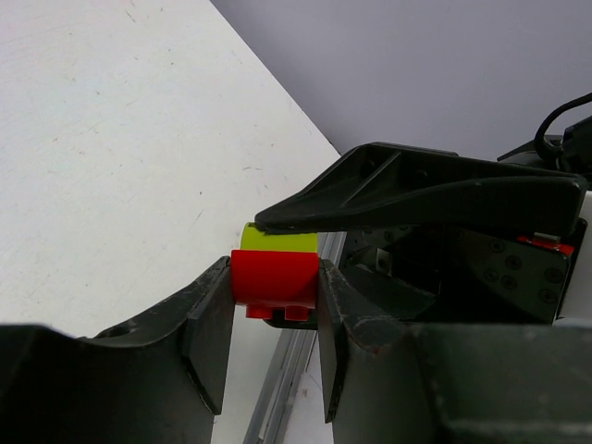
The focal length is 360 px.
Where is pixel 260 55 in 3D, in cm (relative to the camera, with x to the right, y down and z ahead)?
(-5.3, -31.8, 67.4)

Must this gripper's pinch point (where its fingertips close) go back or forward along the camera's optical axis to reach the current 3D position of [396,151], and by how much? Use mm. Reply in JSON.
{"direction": "forward", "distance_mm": 29}

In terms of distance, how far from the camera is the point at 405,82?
64.1 cm

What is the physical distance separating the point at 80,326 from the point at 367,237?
0.741ft

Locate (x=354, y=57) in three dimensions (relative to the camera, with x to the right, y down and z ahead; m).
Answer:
(0.116, -0.295, 0.636)

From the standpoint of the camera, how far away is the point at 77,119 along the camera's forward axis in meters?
0.338

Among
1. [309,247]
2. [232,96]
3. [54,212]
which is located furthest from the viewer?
[232,96]

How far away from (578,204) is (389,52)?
57.4 cm

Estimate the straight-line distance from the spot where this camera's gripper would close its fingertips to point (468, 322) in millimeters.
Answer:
92

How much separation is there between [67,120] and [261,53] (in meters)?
0.435

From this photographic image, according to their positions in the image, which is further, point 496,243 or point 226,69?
point 226,69

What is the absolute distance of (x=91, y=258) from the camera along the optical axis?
300mm

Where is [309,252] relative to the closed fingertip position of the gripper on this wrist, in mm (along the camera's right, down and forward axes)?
(13, -7, -10)

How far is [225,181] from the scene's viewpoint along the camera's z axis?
0.447 meters

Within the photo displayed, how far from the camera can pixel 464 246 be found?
0.565 feet

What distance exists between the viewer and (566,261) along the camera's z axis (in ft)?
0.470

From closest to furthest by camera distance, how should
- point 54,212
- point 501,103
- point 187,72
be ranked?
point 54,212 < point 187,72 < point 501,103

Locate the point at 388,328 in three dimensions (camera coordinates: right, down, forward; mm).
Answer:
(21, 22, 77)

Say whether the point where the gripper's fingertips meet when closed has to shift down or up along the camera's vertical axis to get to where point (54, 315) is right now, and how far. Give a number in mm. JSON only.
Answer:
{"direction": "down", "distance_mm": 50}

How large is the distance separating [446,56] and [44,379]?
2.282ft

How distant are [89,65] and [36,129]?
0.341ft

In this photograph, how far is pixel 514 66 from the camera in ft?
1.902

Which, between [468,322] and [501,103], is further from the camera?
[501,103]

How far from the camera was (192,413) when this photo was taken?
8.3 cm

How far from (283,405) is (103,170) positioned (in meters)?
0.297

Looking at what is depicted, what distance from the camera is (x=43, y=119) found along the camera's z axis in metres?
0.315

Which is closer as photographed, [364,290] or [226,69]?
[364,290]
